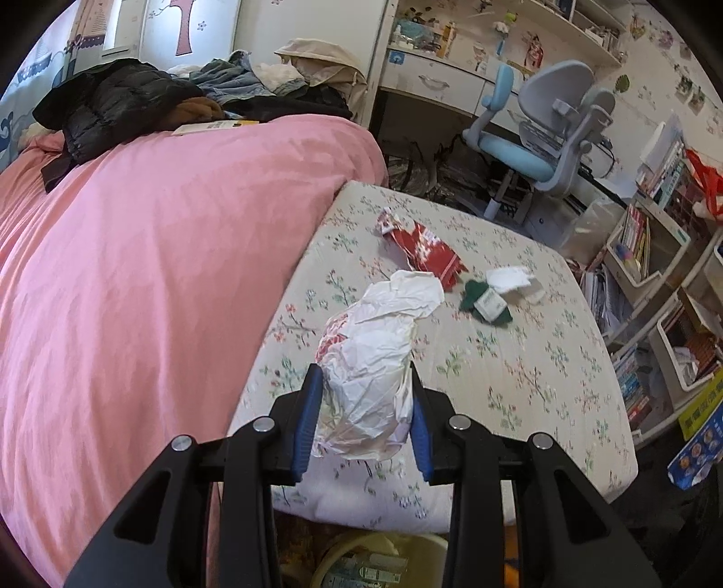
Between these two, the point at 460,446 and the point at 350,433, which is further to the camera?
the point at 350,433

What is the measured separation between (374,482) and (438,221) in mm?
409

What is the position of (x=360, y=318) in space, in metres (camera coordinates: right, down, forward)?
(0.000, 0.006, 0.111)

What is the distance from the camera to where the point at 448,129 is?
1384 mm

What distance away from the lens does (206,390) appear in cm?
18.3

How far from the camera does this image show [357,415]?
0.099 meters

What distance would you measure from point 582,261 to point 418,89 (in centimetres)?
98.2

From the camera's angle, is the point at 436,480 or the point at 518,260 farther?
the point at 518,260

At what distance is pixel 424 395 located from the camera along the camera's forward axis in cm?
9.2

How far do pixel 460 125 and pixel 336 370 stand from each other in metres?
1.766

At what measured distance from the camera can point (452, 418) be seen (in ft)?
0.246

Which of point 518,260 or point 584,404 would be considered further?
point 518,260

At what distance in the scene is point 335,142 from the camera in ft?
1.728

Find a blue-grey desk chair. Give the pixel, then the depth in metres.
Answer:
(542, 136), 0.653 metres

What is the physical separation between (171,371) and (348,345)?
0.505 ft

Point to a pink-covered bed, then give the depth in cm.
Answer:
(158, 253), 21.1 cm

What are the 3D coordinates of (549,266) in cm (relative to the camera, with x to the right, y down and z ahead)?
(37.1, -7.4, 45.4)

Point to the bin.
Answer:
(379, 561)

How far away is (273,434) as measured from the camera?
0.070 m

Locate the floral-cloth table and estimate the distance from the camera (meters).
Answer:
(519, 376), 0.269 meters

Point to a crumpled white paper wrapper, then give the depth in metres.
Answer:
[372, 362], 0.100 metres

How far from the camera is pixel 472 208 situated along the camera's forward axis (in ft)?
3.736
